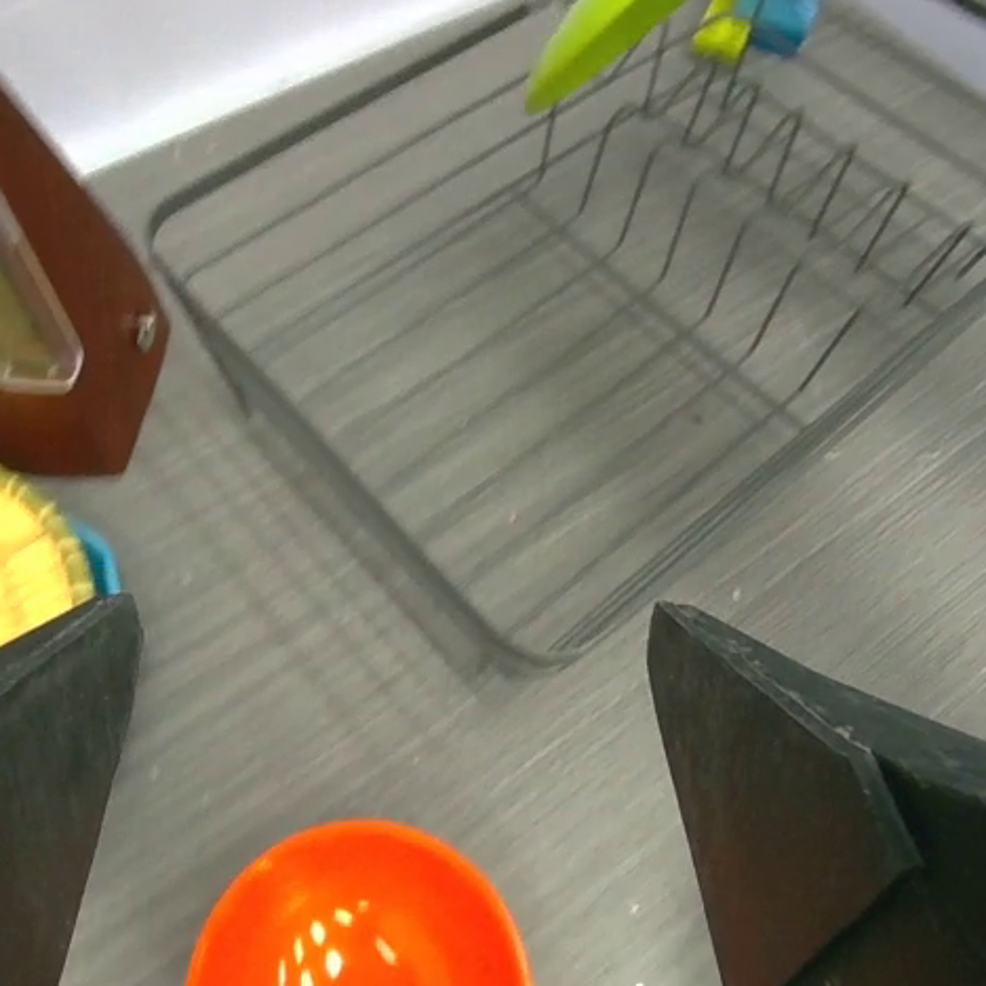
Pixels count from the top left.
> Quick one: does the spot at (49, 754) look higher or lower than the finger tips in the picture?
The spot at (49, 754) is lower in the picture.
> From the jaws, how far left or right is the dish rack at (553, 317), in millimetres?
Just about 83 mm to the right.
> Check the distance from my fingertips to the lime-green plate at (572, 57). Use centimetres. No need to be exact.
Around 29 cm to the lime-green plate at (572, 57).
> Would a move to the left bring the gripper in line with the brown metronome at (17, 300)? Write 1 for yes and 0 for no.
1
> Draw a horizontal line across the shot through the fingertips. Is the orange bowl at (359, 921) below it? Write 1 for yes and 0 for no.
1.
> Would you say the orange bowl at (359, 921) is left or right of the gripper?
I'm going with left.
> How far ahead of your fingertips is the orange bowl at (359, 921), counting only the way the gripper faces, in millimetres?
13 mm more.
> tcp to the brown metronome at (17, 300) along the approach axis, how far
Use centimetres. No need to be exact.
22 cm in the pointing direction.
